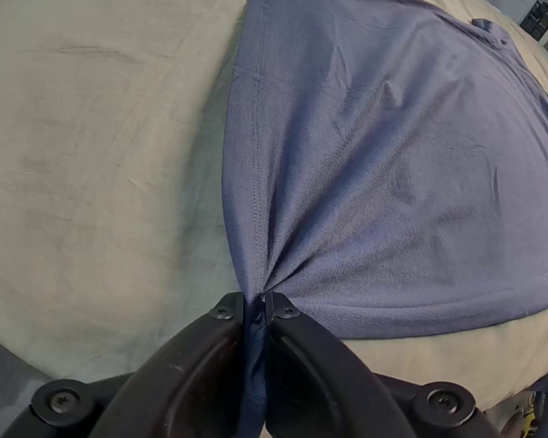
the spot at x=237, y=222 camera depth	13.5 cm
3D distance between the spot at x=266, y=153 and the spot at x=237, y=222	5.1 cm
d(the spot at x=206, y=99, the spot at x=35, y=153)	13.7 cm
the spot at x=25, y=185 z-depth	12.4 cm
